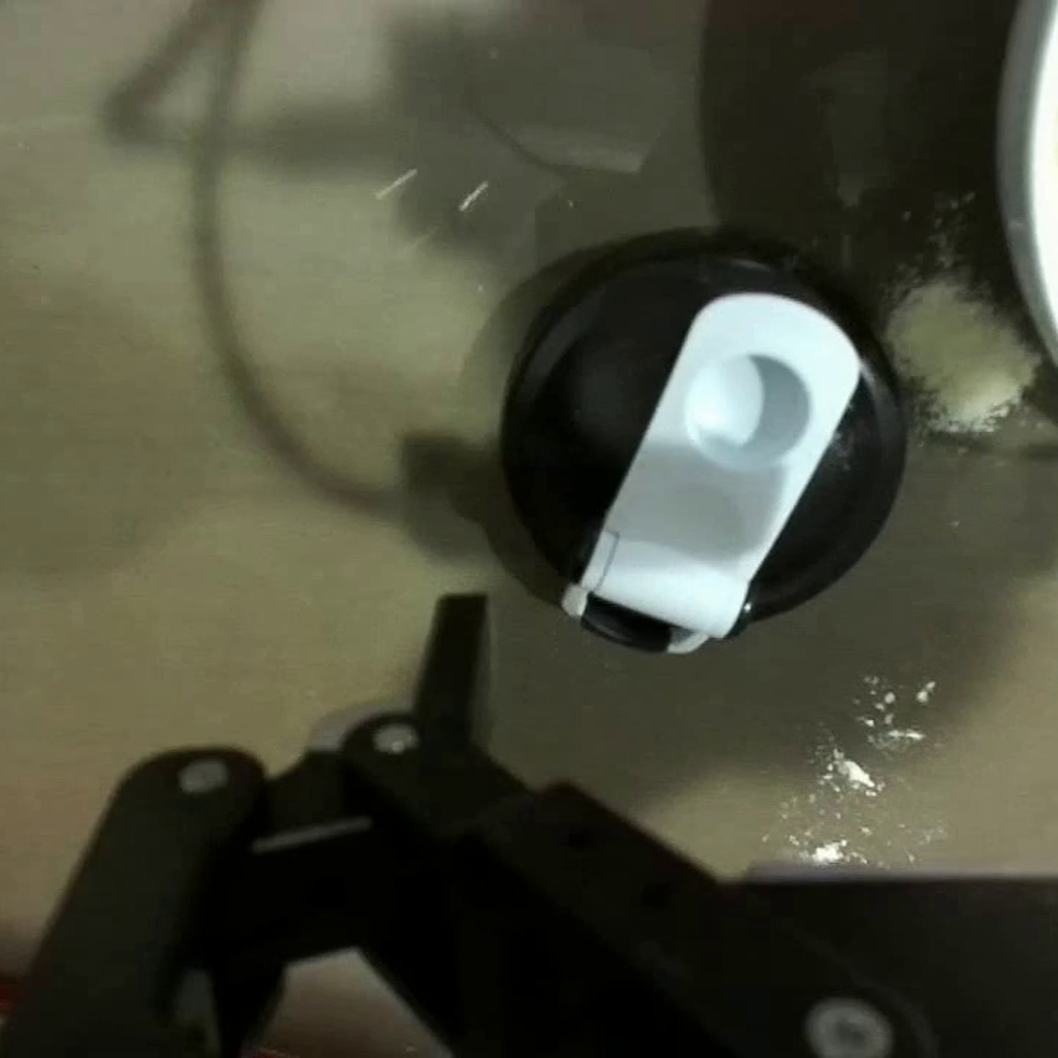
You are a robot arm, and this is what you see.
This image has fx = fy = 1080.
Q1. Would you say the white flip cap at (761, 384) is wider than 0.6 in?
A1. yes

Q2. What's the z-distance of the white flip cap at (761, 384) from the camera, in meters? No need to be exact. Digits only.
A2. 0.23

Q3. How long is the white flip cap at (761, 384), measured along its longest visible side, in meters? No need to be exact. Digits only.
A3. 0.08

